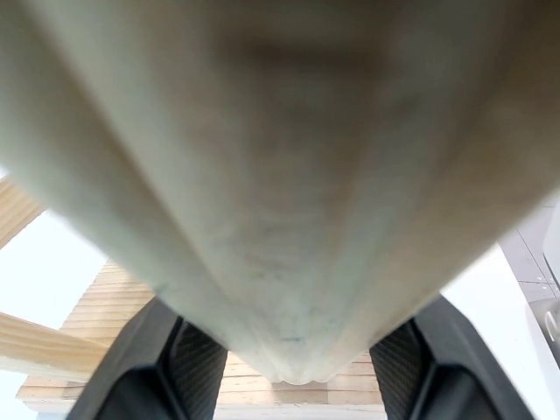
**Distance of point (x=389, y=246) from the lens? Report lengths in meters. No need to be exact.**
0.05 m

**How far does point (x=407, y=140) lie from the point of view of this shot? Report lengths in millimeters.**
48 mm

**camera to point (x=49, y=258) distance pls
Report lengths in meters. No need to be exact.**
0.29 m

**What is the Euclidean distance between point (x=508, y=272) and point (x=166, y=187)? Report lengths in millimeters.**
291 mm

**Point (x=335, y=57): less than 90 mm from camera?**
yes

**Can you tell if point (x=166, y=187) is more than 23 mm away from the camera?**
yes

